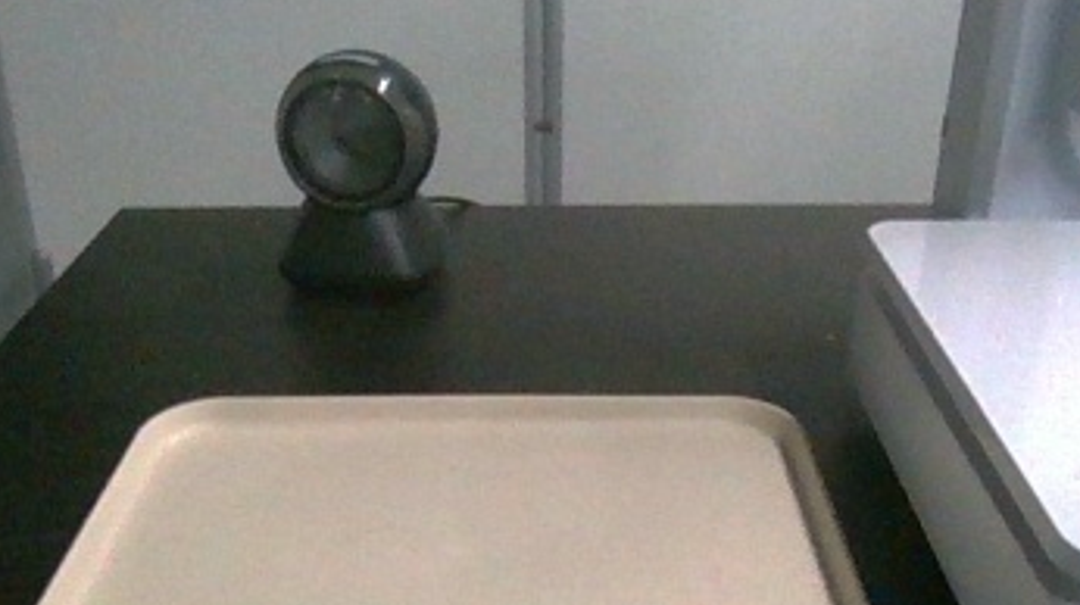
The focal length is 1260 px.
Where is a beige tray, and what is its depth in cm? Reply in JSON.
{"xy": [288, 559], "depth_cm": 50.3}
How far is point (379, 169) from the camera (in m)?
0.715
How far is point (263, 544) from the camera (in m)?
0.512
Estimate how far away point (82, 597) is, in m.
0.476
